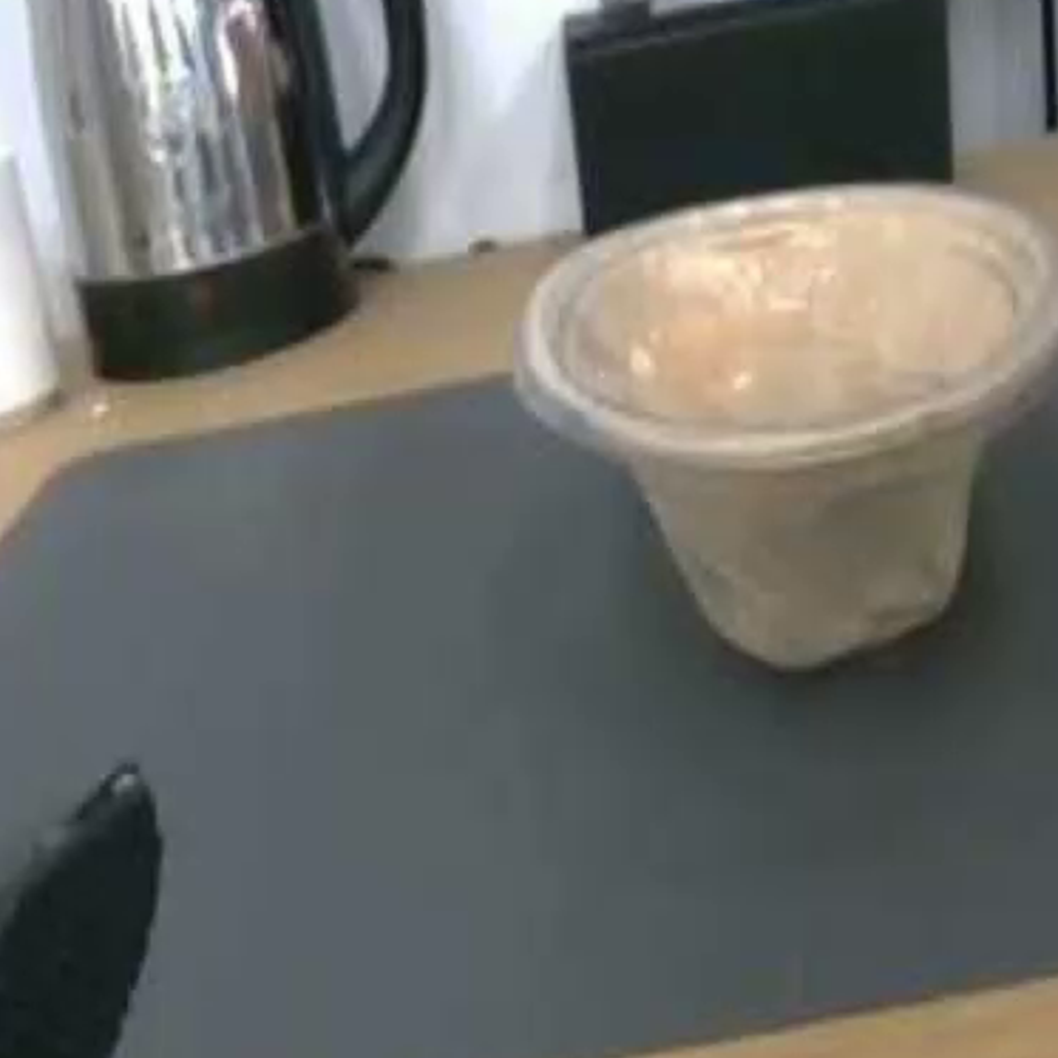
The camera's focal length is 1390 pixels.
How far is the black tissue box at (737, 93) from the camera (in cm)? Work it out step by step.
True size ≈ 19.5 cm
Edges: (574, 118), (944, 63)
Apparent size = sqrt((944 - 574)^2 + (118 - 63)^2) = 374 px
Distance from the camera = focal length * true size / apparent size = 1390 * 19.5 / 374 = 72.5 cm
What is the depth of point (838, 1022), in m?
0.257
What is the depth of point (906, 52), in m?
0.720
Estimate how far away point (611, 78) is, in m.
0.708
